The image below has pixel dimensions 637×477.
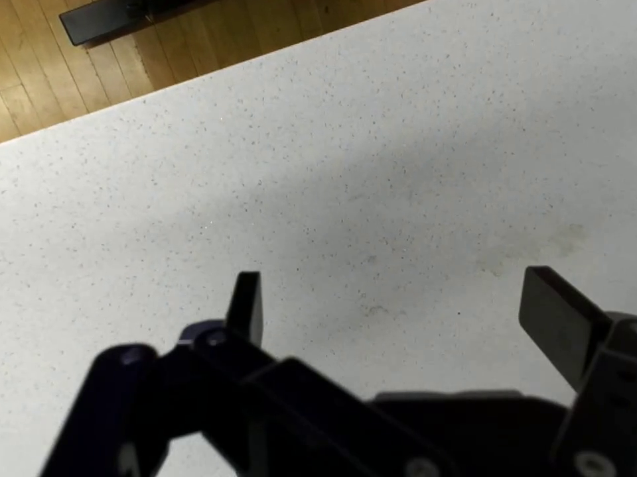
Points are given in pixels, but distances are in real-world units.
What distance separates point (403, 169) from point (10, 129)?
1125 mm

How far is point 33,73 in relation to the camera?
1.168 metres

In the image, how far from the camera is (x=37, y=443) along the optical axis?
504mm

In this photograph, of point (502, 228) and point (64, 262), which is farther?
point (502, 228)

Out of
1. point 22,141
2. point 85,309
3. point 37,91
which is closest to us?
point 22,141

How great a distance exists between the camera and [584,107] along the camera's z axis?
0.527m

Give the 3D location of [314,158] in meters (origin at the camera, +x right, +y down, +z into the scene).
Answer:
(-0.004, -0.080, 0.480)

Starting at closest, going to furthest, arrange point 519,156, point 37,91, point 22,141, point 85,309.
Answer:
point 22,141, point 85,309, point 519,156, point 37,91

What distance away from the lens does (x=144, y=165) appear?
0.447m

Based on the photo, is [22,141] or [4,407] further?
[4,407]

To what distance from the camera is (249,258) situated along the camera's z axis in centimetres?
49.5

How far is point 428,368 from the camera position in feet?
1.908

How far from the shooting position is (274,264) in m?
0.503

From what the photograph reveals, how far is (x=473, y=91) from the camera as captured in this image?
49.6cm

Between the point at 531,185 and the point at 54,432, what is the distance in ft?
1.896

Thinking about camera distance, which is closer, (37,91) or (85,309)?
(85,309)

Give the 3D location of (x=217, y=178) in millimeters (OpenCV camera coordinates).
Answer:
(-98, -58, 466)

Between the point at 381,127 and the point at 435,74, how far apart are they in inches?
2.90

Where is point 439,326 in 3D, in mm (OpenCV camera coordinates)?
(140, 102, 568)

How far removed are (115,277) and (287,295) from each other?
17.4cm

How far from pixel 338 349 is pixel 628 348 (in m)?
0.454

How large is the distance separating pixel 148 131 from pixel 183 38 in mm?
899

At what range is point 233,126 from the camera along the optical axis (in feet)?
1.493
